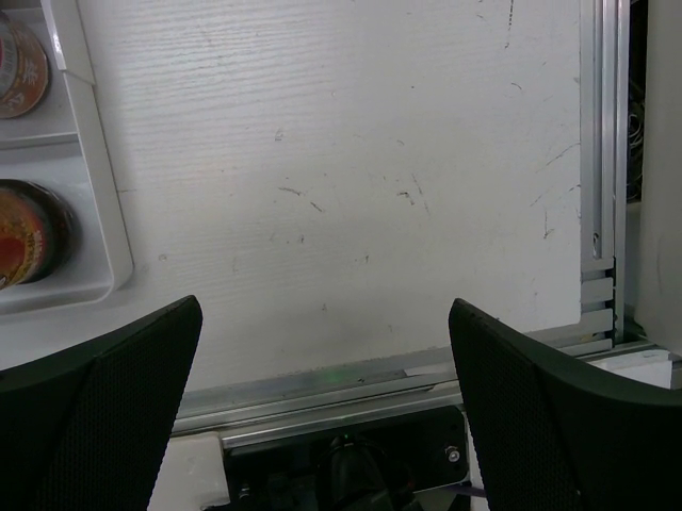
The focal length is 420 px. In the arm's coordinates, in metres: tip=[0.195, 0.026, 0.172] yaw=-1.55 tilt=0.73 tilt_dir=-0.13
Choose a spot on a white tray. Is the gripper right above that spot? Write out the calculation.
White tray: at (53, 148)
Going straight down, the gripper lands at: (303, 245)
Offset right in the picture ≈ -0.164 m
Offset up in the picture ≈ 0.067 m
Picture right, in the arm's axes = (cos(yaw), sin(yaw)) = (cos(-1.55), sin(-1.55)) = (0.021, -1.000)
Picture up, in the arm's axes = (-sin(yaw), cos(yaw)) = (1.000, 0.021)
Move = offset right × picture right + offset up × picture up = -0.164 × (0.021, -1.000) + 0.067 × (1.000, 0.021) = (0.064, 0.165) m
Goal = tip + move = (0.195, 0.026) + (0.064, 0.165) = (0.259, 0.191) m
Length of the move = √(0.064² + 0.165²) = 0.177 m
Lined up (within 0.02 m)? 0.177 ≥ 0.02, so no
